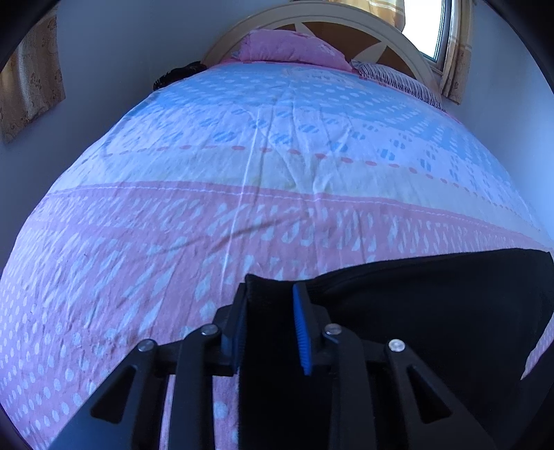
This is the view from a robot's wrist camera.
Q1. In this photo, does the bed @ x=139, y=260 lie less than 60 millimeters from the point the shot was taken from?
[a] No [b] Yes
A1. [a] No

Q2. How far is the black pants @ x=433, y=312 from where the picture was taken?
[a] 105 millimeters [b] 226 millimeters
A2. [a] 105 millimeters

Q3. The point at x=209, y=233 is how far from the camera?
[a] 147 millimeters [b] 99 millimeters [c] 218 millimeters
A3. [a] 147 millimeters

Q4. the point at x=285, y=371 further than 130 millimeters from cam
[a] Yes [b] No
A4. [b] No

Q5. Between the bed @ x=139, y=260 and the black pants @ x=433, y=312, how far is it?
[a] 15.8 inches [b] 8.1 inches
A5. [b] 8.1 inches

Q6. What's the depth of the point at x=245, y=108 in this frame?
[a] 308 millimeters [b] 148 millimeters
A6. [a] 308 millimeters

